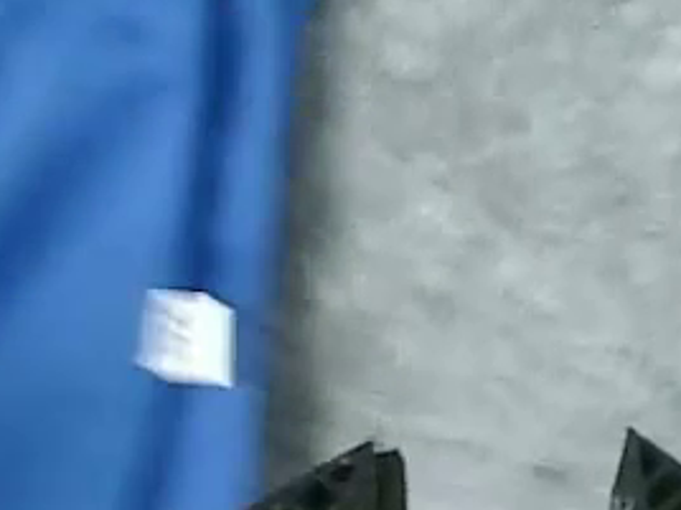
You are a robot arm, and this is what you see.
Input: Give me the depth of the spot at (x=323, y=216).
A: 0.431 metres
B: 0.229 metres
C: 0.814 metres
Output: B
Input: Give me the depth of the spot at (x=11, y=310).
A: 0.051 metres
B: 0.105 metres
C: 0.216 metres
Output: C
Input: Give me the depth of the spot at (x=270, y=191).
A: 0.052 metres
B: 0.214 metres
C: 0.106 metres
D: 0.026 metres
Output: B
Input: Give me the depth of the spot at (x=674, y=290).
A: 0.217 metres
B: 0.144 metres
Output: A
